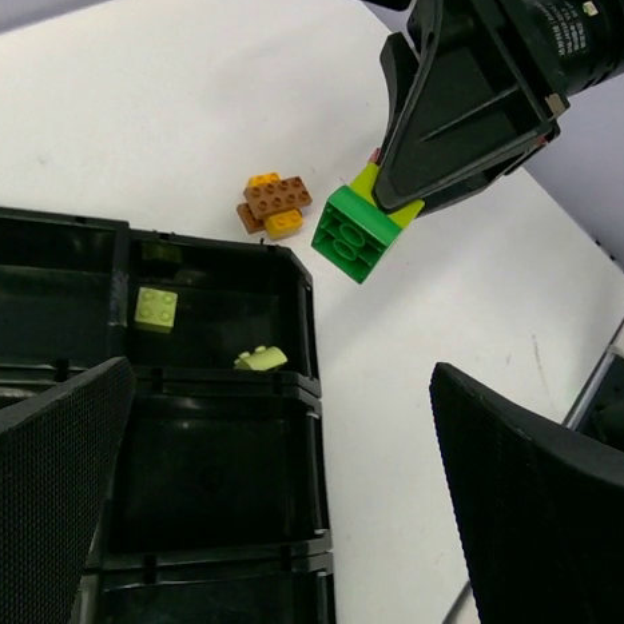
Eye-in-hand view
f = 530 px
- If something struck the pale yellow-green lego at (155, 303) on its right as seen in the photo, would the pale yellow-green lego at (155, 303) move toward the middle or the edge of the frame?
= the edge
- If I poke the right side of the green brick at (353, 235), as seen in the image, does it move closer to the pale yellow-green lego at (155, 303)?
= yes
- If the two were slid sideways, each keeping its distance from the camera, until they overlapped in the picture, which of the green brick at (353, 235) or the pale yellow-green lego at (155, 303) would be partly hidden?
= the pale yellow-green lego
